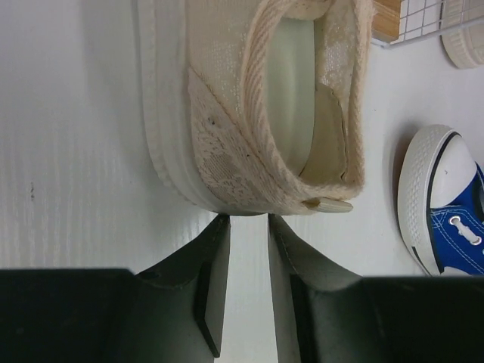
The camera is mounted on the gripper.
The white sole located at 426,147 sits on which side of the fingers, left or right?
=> Right.
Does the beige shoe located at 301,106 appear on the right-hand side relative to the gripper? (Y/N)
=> Y.
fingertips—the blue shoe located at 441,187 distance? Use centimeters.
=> Roughly 18.2 cm.
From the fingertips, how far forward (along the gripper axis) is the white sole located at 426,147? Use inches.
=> Roughly 3.8 in.
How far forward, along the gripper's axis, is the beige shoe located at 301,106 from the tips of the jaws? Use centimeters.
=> Roughly 2.5 cm.
